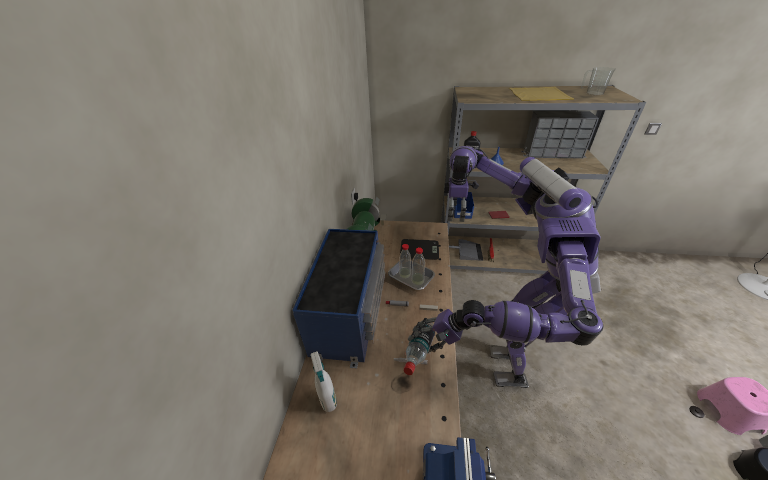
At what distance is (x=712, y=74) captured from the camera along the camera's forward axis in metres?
2.10

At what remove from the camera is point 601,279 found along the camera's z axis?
9.084 feet

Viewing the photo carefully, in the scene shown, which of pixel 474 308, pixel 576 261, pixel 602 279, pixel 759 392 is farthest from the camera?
pixel 602 279

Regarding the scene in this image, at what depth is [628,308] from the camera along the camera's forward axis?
2.51 m

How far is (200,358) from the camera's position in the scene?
669mm

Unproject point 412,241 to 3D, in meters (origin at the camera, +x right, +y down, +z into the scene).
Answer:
(0.169, 0.009, 1.849)

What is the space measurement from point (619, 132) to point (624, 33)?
0.68 meters

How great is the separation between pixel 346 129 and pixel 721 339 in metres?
3.04

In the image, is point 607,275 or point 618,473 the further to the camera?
point 607,275

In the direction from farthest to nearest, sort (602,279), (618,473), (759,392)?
1. (602,279)
2. (759,392)
3. (618,473)

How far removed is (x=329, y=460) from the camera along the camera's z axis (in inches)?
39.55

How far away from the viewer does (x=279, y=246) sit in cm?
101.8

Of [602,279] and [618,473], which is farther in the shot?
[602,279]

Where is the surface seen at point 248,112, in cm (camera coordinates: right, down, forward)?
(-35.0, -32.9, 80.4)

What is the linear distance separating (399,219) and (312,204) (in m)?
1.89

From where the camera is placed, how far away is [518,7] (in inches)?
78.90

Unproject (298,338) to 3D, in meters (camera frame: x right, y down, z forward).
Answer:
(-0.336, 0.387, 1.222)

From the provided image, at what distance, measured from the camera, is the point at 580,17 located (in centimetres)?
199.7

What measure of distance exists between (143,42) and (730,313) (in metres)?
3.77

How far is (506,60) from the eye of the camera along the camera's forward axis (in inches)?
86.23

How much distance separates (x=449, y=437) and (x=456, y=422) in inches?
2.21

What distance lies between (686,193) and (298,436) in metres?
3.41

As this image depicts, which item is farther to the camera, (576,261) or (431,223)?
(431,223)
